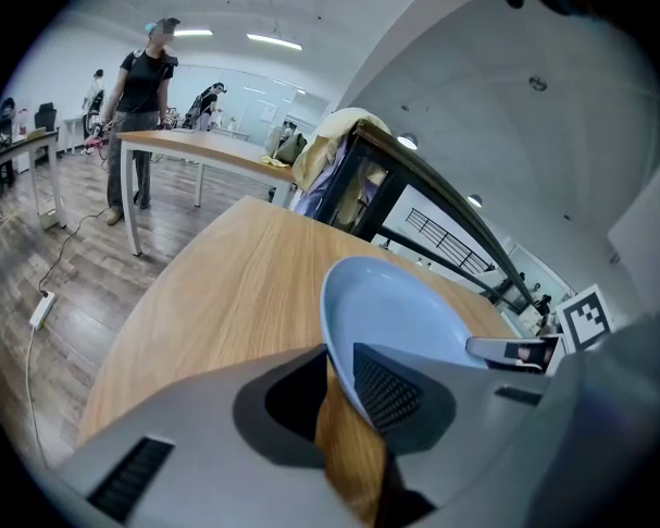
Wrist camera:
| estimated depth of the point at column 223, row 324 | 0.4 ft |
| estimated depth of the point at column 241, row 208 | 0.8 ft |
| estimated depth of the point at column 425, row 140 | 12.6 ft |
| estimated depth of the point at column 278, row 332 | 0.4 ft |
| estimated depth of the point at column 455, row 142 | 10.3 ft |
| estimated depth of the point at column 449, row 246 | 17.1 ft |
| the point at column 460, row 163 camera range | 12.3 ft |
